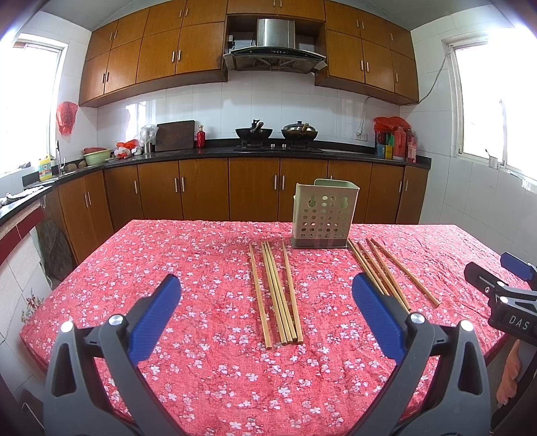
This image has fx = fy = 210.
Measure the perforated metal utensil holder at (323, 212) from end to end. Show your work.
Actual span ≈ 15.4 cm
Endpoints: (322, 247), (328, 179)
Apparent span = √((328 - 322)² + (247 - 179)²) = 68 px
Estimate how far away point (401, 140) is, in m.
1.630
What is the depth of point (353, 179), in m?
1.562
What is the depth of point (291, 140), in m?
1.643
